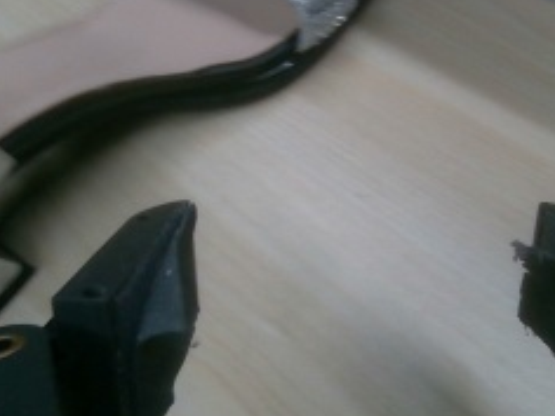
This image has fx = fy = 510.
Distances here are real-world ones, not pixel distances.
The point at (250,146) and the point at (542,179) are 98 mm apart.
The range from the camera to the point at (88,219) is 180 mm.
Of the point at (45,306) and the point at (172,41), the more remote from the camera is the point at (172,41).
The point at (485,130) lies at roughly 170 mm from the camera.
